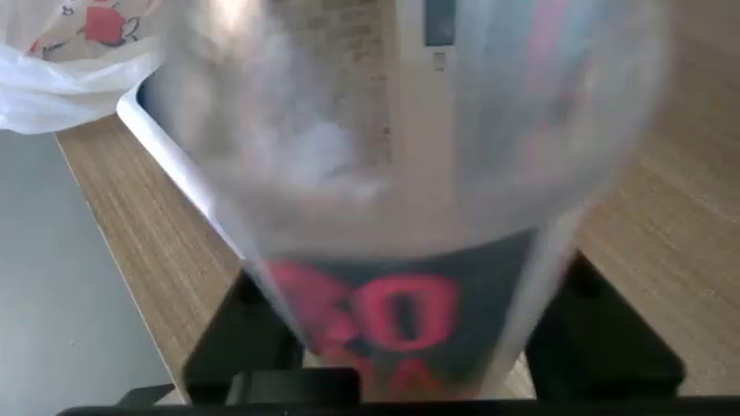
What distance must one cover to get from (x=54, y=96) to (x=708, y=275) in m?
0.406

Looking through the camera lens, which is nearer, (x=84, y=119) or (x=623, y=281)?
(x=623, y=281)

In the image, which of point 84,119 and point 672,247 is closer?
point 672,247

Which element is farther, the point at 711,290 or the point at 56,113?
the point at 56,113

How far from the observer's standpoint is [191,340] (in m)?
0.193

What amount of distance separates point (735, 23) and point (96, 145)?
480 mm

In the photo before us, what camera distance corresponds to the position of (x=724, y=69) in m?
0.258

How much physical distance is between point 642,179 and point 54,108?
1.256ft

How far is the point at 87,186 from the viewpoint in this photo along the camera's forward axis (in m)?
0.250

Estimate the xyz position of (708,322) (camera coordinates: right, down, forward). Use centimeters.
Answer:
(16.2, 5.5, 17.7)

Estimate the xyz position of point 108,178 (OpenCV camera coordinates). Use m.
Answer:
(-0.174, -0.019, 0.252)

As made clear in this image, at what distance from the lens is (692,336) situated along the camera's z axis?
0.175m

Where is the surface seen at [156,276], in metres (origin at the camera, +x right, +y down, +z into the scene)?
(-0.120, 0.040, 0.214)

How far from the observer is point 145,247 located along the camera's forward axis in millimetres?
224

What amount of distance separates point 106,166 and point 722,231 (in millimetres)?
375

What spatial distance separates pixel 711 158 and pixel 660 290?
3.86 inches

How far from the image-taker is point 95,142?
26.9cm

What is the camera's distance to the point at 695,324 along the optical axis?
0.178 metres

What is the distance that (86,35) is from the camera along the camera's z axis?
0.328m

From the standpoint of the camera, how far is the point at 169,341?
0.194 m

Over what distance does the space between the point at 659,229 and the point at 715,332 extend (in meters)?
0.054
